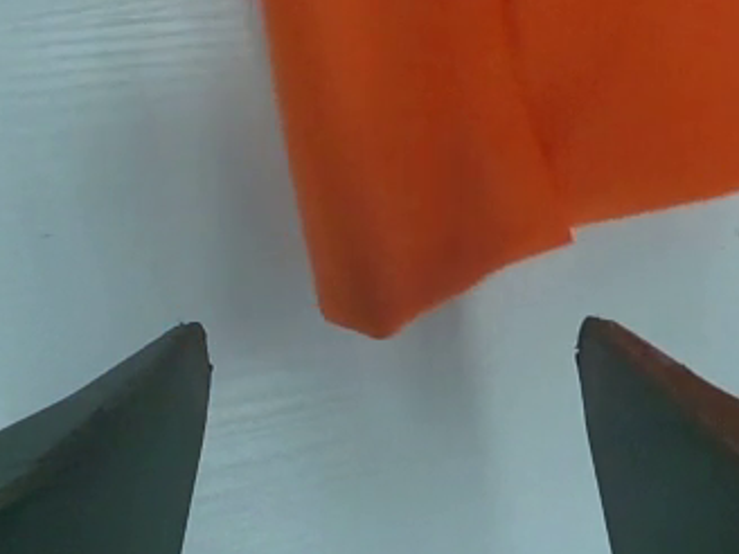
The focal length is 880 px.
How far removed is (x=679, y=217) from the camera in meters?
0.241

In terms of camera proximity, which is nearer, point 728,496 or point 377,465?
point 728,496

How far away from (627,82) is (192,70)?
11.0 cm

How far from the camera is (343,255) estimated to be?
0.216 meters

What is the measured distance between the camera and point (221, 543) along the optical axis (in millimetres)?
231

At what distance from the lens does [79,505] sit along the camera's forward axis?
3.68 inches

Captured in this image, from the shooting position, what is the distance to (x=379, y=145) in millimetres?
208

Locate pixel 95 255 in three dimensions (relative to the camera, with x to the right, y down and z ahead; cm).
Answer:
(-6.6, -0.6, 21.4)

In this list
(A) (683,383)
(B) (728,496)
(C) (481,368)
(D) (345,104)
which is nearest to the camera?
(B) (728,496)

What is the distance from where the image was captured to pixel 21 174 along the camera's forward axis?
0.681ft

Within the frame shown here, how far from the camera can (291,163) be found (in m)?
0.216

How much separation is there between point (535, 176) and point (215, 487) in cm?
11.4

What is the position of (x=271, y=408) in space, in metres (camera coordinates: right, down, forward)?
(-0.025, 0.033, 0.227)

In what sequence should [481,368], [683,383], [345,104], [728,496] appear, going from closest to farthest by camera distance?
[728,496], [683,383], [345,104], [481,368]

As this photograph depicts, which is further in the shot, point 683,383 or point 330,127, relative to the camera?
point 330,127

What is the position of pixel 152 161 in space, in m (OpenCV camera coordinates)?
(-0.052, -0.028, 0.212)

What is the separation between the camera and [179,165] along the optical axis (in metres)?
0.214

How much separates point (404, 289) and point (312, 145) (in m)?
0.042

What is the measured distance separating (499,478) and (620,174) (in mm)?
89

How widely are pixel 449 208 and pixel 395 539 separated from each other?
9.1cm

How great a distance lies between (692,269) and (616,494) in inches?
5.18

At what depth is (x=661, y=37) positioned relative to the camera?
0.730ft

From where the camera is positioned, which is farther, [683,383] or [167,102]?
[167,102]
